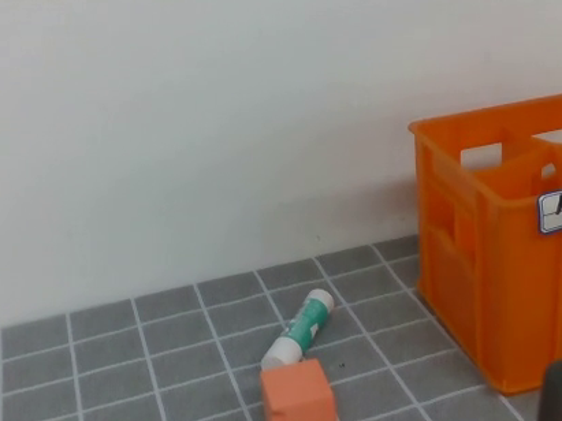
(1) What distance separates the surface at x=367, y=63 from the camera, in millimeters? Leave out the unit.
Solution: 632
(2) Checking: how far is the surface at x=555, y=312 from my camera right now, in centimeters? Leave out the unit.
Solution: 47.9
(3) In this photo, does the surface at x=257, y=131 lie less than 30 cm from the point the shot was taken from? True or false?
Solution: false
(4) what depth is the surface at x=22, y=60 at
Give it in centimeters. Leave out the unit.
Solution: 56.9
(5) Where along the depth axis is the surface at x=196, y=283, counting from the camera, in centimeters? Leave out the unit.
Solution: 67.2
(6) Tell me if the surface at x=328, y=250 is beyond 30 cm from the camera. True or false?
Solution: true
